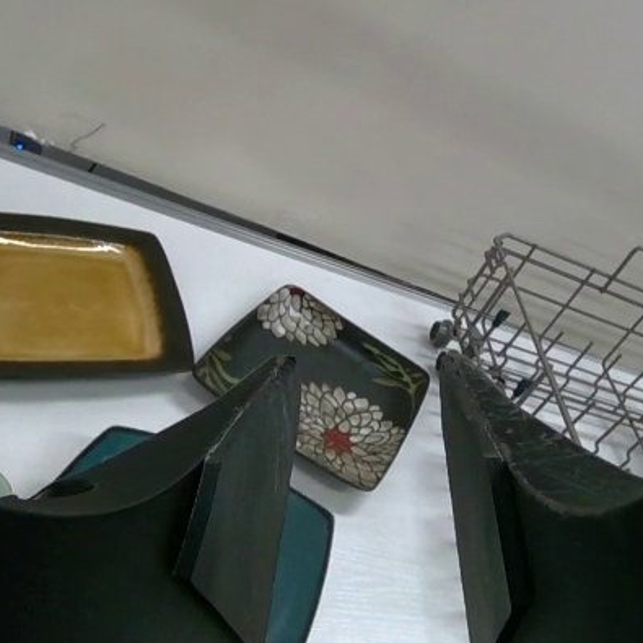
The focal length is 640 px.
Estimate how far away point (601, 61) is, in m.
0.715
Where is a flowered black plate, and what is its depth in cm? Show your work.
Pixel: (363, 393)
Edge pixels: (234, 327), (402, 438)
Size in the image = √((402 − 234)² + (438 − 327)²) = 201 px
Actual size ≈ 18.9 cm
Depth = focal length × actual size ÷ size in the image = 640 × 18.9 ÷ 201 = 60.2 cm
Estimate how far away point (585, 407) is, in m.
0.822
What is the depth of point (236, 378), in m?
0.571
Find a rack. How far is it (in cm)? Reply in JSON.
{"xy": [588, 355], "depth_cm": 95.0}
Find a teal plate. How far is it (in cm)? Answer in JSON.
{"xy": [310, 523], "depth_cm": 46.7}
